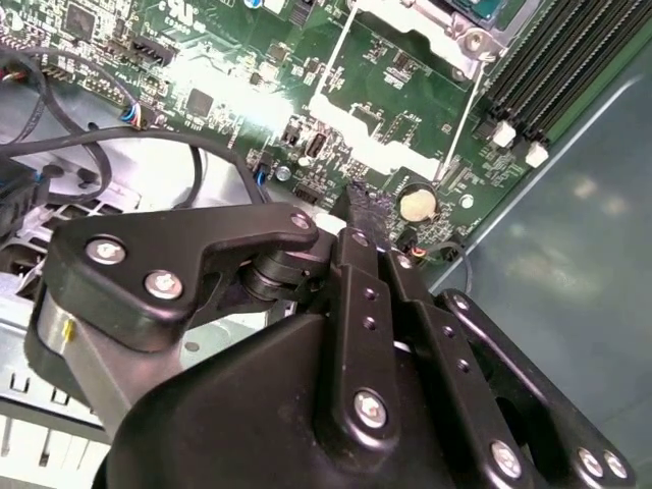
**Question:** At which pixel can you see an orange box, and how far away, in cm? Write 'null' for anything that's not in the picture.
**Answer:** null

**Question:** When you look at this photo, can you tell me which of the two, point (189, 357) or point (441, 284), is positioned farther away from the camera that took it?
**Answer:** point (441, 284)

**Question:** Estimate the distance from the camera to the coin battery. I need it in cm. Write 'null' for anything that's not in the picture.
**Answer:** around 21.7 centimetres

